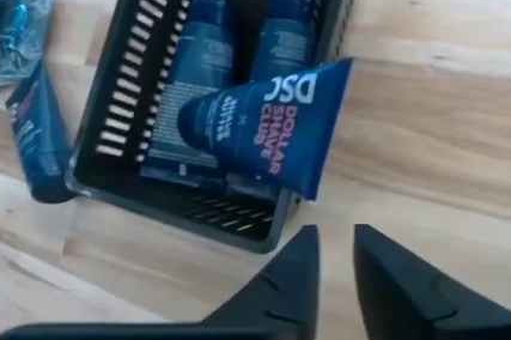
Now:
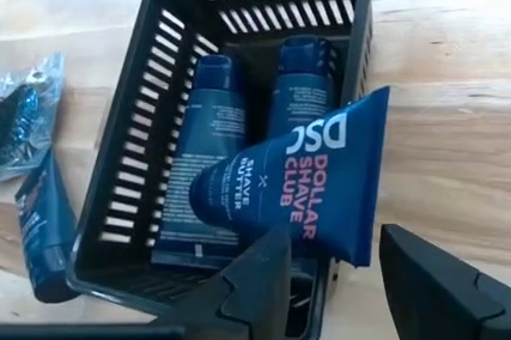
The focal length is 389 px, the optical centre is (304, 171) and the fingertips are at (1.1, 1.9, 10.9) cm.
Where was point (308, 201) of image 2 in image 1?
[277, 143]
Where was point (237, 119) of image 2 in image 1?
[226, 54]
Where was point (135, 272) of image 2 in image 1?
[126, 181]
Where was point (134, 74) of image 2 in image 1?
[131, 0]
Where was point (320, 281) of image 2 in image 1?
[282, 203]
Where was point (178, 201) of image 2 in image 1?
[167, 124]
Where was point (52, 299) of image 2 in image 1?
[49, 200]
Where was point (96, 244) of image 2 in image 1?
[92, 155]
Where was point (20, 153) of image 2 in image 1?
[11, 62]
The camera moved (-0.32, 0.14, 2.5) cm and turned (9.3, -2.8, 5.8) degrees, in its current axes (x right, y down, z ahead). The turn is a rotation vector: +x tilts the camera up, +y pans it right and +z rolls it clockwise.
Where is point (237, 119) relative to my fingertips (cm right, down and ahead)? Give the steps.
Match in image 1: (226, 54)
Lens distortion: small
With the camera's turn undone = (226, 54) rotated by (-9.3, 2.8, -5.8) degrees = (240, 128)
Disparity in y = 128 − 119 = 9 px, too small to triangulate
Estimated depth ≈ 18.6 cm
Right of the camera = (x − centre x) × depth / focal length = (237 − 304) × 18.6 / 389 = -3.2 cm
Down from the camera = (y − centre y) × depth / focal length = (119 − 171) × 18.6 / 389 = -2.5 cm
From the fingertips = (right, down, depth) − fingertips = (-3.2, -2.5, 18.6) − (1.1, 1.9, 10.9) = (-4.3, -4.4, 7.7) cm
Between the fingers? no
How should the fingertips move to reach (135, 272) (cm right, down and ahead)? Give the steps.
Match in image 1: (126, 181)
Lens distortion: small
With the camera's turn undone = (126, 181) rotated by (-9.3, 2.8, -5.8) degrees = (150, 261)
Disparity in x = 150 − 135 = 15 px
Pixels from centre = 150 − 304 = -154 px
Depth = (focal length × move right − pixels from centre × move ahead) / disparity = (389 × (-0.32) − (-154) × 2.5) / 15 = (-124.48 − (-385)) / 15 = 260.52 / 15 = 17.4 cm
Right of the camera = (x − centre x) × depth / focal length = (135 − 304) × 17.4 / 389 = -7.6 cm
Down from the camera = (y − centre y) × depth / focal length = (272 − 171) × 17.4 / 389 = 4.5 cm
From the fingertips = (right, down, depth) − fingertips = (-7.6, 4.5, 17.4) − (1.1, 1.9, 10.9) = (-8.7, 2.6, 6.5) cm
Between the fingers? no
